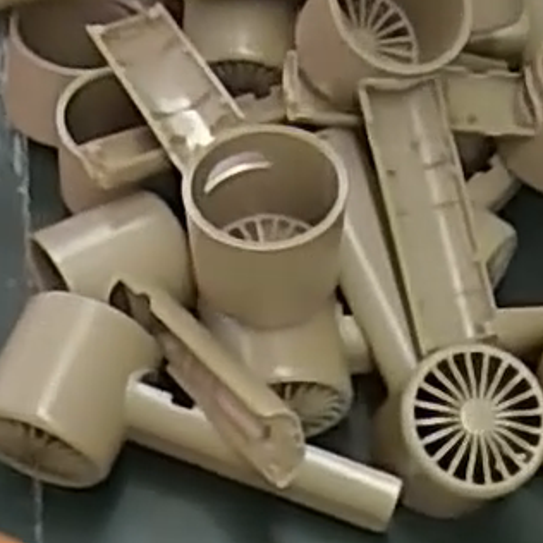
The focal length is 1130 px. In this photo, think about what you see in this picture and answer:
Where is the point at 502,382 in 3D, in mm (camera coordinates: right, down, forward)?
(84, 40, 411)

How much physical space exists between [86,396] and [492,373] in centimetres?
14.9

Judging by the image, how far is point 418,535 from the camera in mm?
437

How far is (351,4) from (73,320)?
6.76 inches

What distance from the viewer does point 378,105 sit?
434mm

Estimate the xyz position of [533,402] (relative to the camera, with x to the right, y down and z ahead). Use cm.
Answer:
(9.5, 4.8, 41.1)

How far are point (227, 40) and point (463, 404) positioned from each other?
195 millimetres

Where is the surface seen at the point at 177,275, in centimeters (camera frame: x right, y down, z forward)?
(-3.6, 0.2, 44.8)

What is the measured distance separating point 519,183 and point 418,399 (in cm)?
13.9

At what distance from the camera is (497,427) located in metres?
0.406

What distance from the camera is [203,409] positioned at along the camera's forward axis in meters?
0.421

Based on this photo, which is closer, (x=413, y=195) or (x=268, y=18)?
(x=413, y=195)

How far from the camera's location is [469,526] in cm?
44.1

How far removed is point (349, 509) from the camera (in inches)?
16.83

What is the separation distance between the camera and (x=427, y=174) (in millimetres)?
440

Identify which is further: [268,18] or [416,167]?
[268,18]

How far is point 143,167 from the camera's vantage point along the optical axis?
0.453 meters

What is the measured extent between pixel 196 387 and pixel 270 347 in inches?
1.21

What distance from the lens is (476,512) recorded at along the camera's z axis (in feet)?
1.452

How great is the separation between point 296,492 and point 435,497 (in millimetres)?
56

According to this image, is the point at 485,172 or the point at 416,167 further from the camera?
the point at 485,172
